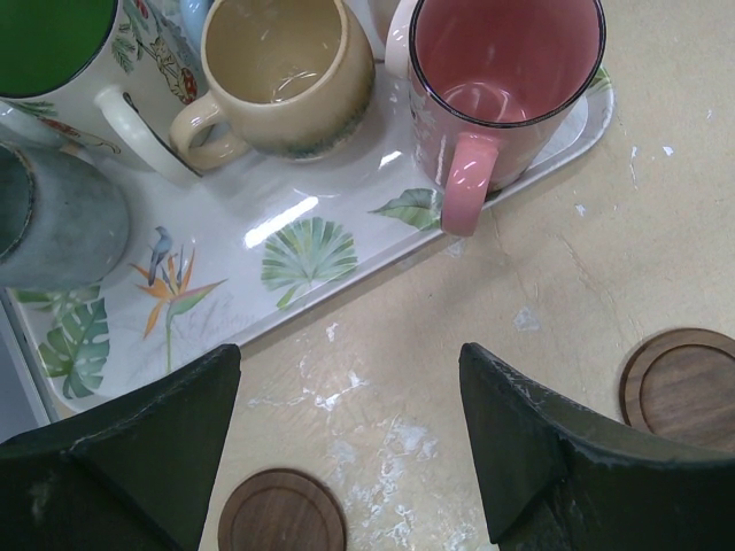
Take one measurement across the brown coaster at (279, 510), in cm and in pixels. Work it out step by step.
Actual span ≈ 8.3 cm
Edges: (223, 510), (340, 510)
Span in the image = 340 - 223 = 117 px
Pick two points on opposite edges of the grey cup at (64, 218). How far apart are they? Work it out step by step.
Actual span ≈ 8.9 cm
Edges: (64, 154), (64, 289)
Span in the image = 289 - 154 = 135 px
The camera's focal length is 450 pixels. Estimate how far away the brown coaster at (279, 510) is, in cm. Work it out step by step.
Distance = focal length * actual span / span in the image = 450 * 8.3 / 117 = 31.9 cm
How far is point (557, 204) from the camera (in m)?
0.31
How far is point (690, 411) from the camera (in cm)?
27.7
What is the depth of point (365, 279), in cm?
31.7
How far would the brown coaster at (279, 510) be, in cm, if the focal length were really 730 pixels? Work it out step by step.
Distance = focal length * actual span / span in the image = 730 * 8.3 / 117 = 51.8 cm
